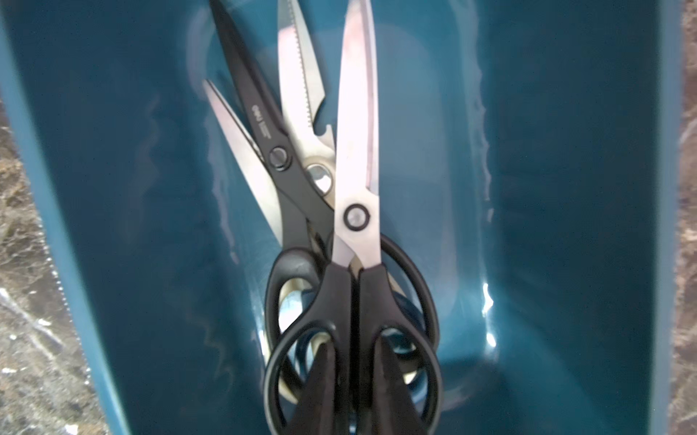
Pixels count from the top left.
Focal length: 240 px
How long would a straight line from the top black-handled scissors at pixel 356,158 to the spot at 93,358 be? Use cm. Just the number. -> 9.5
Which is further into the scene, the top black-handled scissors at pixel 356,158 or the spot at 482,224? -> spot at 482,224
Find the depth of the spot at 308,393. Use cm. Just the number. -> 7.0
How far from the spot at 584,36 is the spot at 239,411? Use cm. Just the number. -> 19.7
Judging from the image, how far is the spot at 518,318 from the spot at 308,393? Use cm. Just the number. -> 11.3
